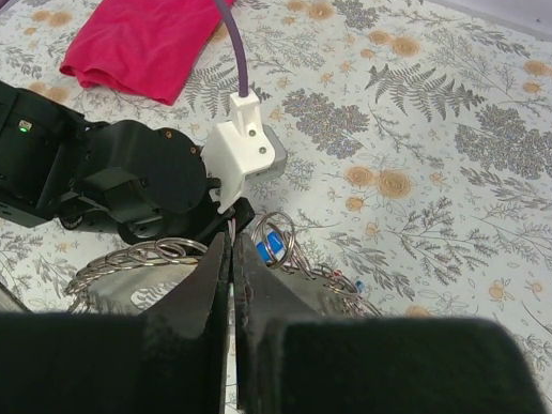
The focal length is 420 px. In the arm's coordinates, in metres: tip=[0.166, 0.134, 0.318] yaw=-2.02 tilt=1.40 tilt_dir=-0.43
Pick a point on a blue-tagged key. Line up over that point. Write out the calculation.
Blue-tagged key: at (276, 243)
Where the gripper would land: (270, 360)
Offset right in the picture ≈ 0.012 m
Offset up in the picture ≈ 0.123 m
Picture right, in the arm's axes = (cos(yaw), sin(yaw)) = (cos(-2.02), sin(-2.02)) = (-0.434, -0.901)
Picture up, in the arm's axes = (-sin(yaw), cos(yaw)) = (0.901, -0.434)
Move = offset right * picture right + offset up * picture up = 0.012 * (-0.434, -0.901) + 0.123 * (0.901, -0.434) = (0.106, -0.064) m
New position = tip + move = (0.166, 0.134) + (0.106, -0.064) = (0.272, 0.070) m
Length of the move = sqrt(0.106^2 + (-0.064)^2) = 0.124 m
Lined up before the move (within 0.02 m)? 0.124 >= 0.02, so no
